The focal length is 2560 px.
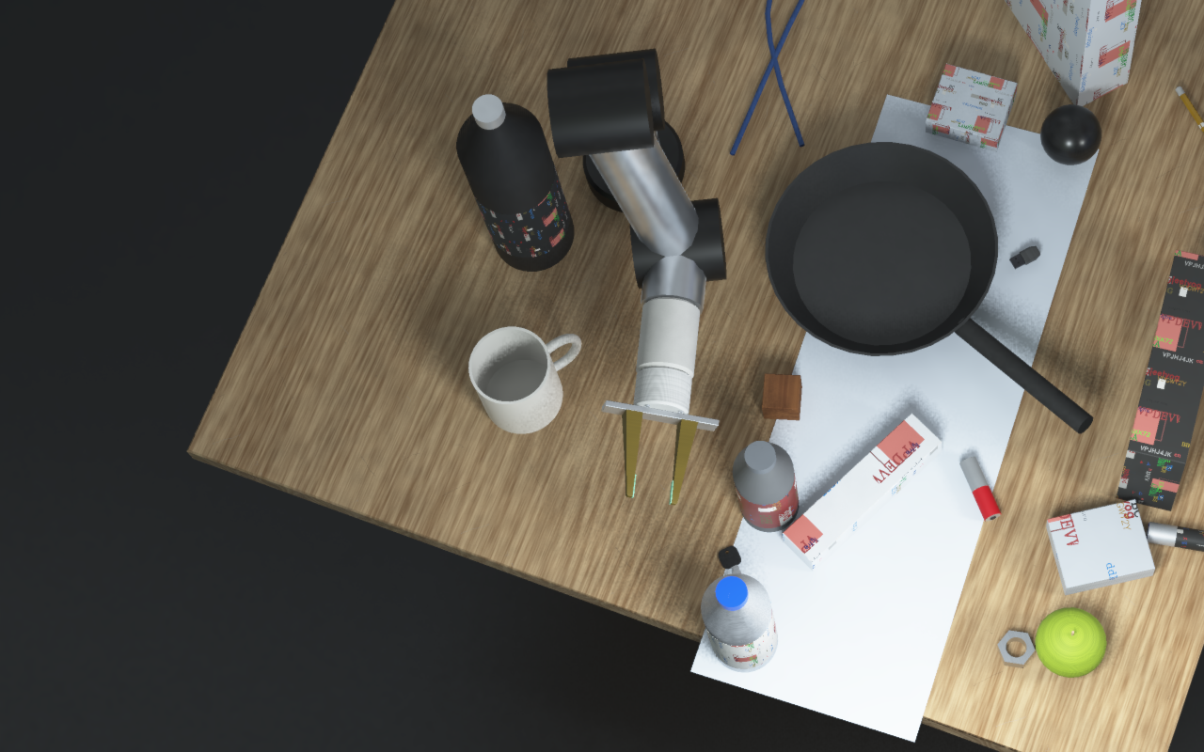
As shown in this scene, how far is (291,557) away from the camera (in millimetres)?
3595

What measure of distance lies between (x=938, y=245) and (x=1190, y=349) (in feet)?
1.089

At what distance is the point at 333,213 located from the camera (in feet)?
9.134

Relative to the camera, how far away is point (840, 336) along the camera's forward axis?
104.70 inches

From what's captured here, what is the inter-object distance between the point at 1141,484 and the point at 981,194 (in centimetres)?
35.5

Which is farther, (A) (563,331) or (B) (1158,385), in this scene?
(A) (563,331)

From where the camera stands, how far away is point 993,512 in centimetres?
256.5

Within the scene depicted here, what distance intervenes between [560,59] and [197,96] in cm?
119.1

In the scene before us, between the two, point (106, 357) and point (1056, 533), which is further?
point (106, 357)

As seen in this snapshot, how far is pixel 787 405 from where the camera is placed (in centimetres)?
260.9

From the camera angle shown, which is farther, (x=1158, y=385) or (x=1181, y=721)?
(x=1181, y=721)

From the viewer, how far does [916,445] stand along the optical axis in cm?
258.0

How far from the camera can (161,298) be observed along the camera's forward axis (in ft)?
12.317

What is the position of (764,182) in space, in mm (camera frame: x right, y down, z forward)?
(173, -207, 2736)

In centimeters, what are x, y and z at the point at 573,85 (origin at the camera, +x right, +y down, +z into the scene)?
(-2.6, -26.6, 233.5)

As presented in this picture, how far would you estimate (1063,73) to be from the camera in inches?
106.41

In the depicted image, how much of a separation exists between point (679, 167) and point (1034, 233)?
37.9 cm
